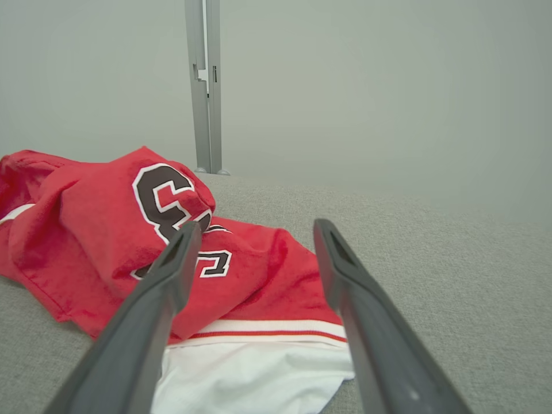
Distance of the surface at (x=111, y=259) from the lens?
approximately 170 mm
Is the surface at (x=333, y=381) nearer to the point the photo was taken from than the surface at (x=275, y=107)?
yes
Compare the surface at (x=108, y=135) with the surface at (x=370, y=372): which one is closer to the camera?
the surface at (x=370, y=372)
